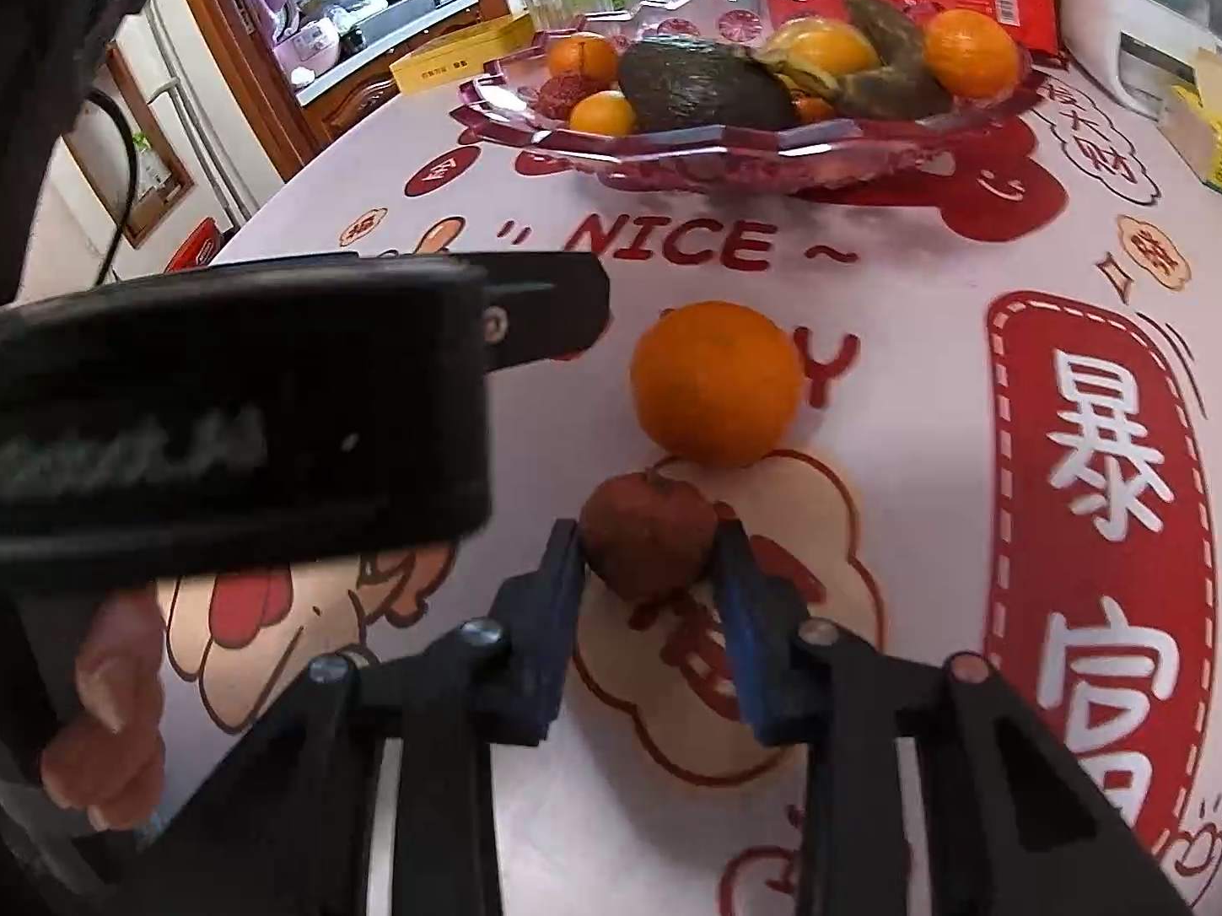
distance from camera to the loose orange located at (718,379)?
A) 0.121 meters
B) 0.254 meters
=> A
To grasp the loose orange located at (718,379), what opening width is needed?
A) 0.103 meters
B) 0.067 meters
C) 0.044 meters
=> C
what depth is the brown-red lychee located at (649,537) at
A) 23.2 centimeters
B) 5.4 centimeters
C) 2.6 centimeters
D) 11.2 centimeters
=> D
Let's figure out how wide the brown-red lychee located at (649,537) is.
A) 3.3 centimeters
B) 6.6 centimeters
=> A
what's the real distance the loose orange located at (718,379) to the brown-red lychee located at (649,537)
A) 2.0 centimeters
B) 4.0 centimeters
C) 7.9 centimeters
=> B
